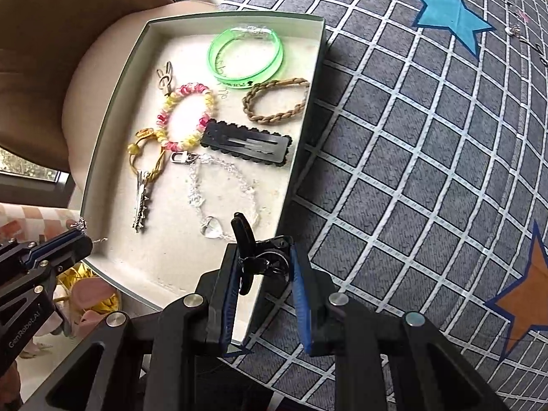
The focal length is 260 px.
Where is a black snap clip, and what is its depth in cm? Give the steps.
Pixel: (247, 144)
Edges: (242, 158), (249, 128)
Apparent size = sqrt((249 - 242)^2 + (158 - 128)^2) = 31 px
Actual size ≈ 2.7 cm
Depth = focal length * actual size / apparent size = 260 * 2.7 / 31 = 22.6 cm
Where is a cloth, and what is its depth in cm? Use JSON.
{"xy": [437, 152], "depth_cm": 18.9}
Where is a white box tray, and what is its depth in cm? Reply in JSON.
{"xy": [103, 169], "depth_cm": 24.9}
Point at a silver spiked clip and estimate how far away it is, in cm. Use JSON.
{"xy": [141, 206], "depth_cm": 24.1}
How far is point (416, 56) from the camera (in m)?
0.20
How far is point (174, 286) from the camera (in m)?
0.23
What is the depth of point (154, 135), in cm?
24.8
